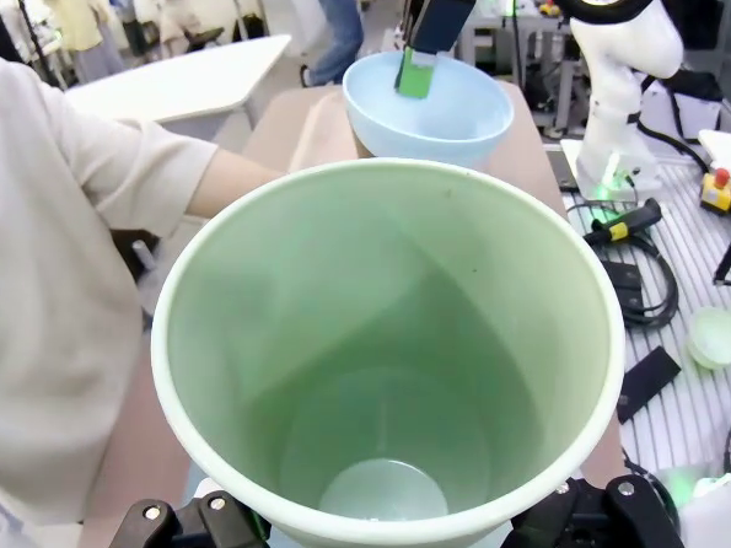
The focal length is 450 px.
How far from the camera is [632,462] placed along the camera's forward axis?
49.8 cm

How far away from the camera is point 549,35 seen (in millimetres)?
2380

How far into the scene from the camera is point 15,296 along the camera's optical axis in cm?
34.5

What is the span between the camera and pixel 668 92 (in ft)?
5.83

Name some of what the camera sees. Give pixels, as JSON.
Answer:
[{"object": "mint green tumbler", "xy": [390, 353]}]

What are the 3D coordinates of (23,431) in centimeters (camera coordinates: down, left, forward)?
(16.0, 35.1, 34.2)

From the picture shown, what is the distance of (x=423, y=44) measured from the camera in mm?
269

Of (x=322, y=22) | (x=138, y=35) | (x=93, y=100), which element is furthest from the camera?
(x=138, y=35)

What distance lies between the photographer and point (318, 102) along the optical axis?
98.1cm

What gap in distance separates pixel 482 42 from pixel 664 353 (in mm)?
2698

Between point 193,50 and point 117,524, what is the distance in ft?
13.06

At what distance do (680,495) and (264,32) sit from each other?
4302mm

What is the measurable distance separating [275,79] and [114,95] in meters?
2.21

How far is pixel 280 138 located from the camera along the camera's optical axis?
34.93 inches

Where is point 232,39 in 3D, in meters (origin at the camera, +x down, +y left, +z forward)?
(-2.210, 1.237, 3.689)

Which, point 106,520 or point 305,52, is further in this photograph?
point 305,52

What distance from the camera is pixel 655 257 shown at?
747mm

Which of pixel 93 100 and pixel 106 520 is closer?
pixel 106 520
